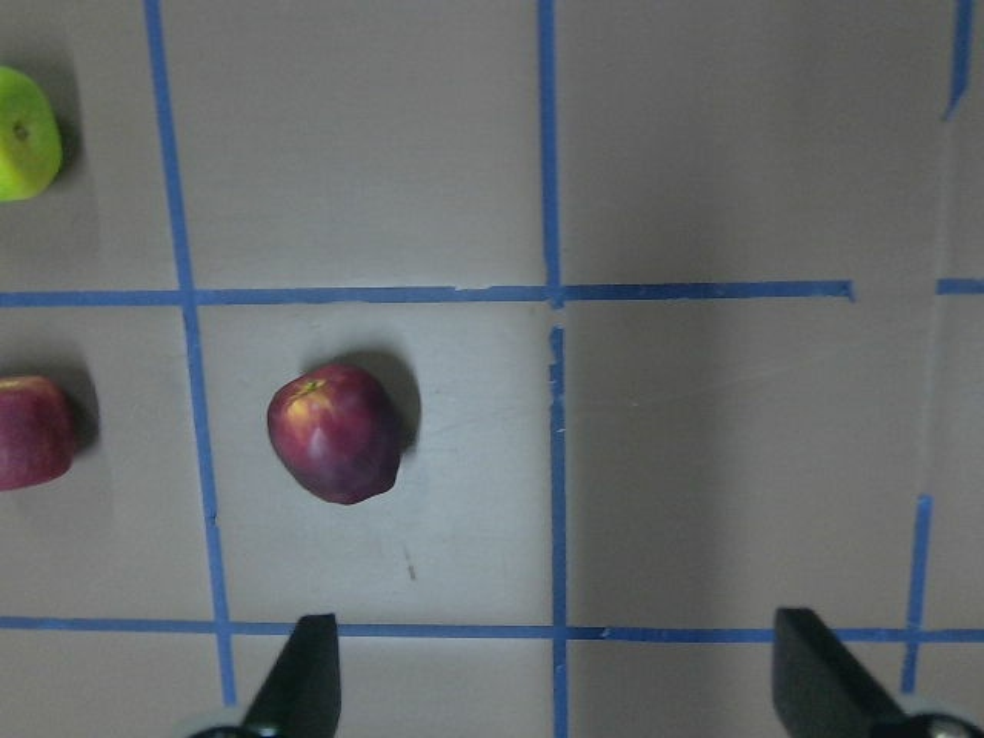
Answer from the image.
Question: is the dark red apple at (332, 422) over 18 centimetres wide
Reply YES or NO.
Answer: NO

